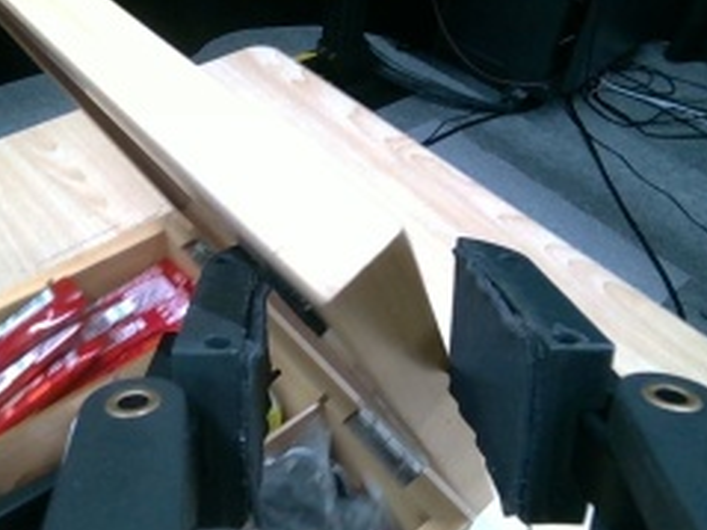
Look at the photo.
Prompt: What's the distance from my viewpoint to the point at (599, 273), in centimetres?
Response: 47 centimeters.

Prompt: How far off is the point at (637, 232) from whoever took this picture, in centimetres?
Response: The camera is 148 centimeters from the point at (637, 232).

Prompt: How far is the point at (557, 57) from where the picture was taken, in centimetres?
Response: Estimated at 165 centimeters.

Prompt: Please report the distance between the lens and the point at (388, 448). In centimetres, please.
Response: The point at (388, 448) sits about 28 centimeters away.

Prompt: Quick check: how far is the point at (557, 57) from the point at (57, 333), in centimetres?
Response: The distance is about 159 centimeters.

Prompt: Where along the depth axis is the point at (664, 149), counting from the camera, in centimetres?
Response: Looks like 170 centimeters.

